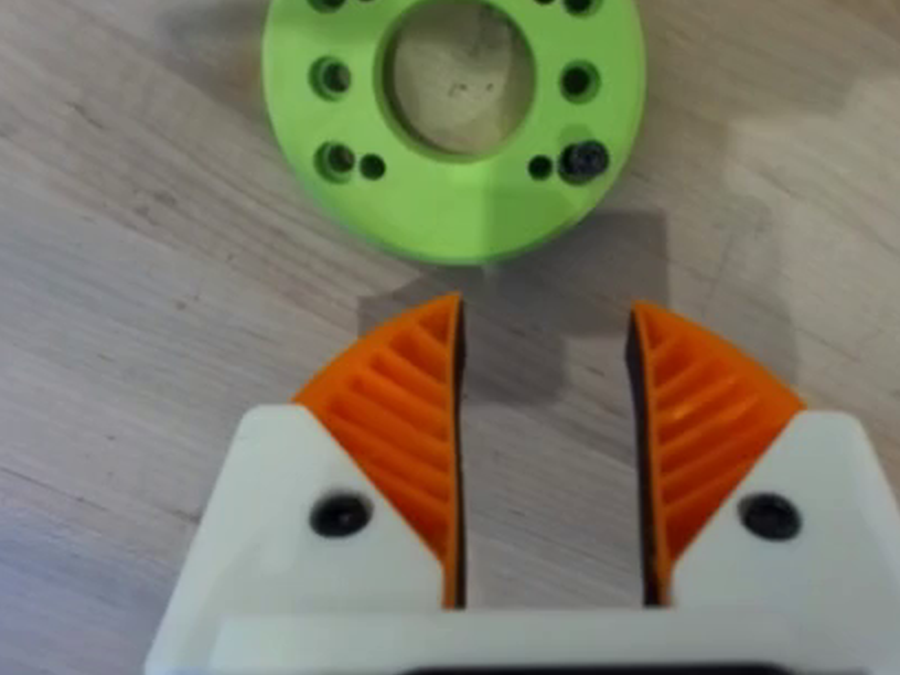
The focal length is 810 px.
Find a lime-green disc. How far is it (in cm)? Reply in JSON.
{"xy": [448, 208], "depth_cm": 19.1}
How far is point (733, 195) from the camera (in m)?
0.214
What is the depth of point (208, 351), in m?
0.219
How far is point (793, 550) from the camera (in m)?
0.111
